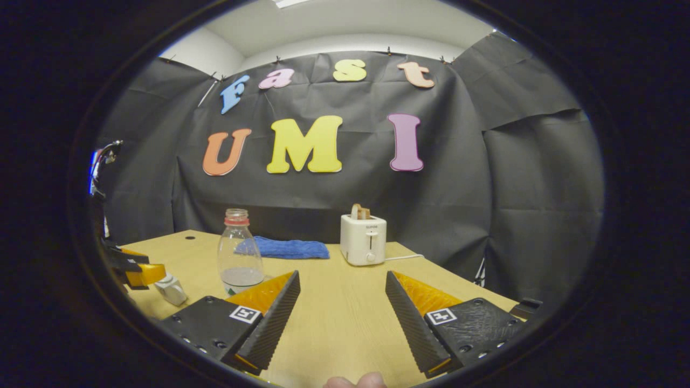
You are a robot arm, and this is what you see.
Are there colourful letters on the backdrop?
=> Yes, there are.
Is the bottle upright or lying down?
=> The bottle is standing upright.
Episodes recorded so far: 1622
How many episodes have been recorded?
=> So far, 1622 episodes have been recorded.
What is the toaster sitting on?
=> A light wooden table.
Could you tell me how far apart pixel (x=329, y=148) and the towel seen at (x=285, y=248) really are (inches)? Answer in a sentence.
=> That's roughly 20.6in.
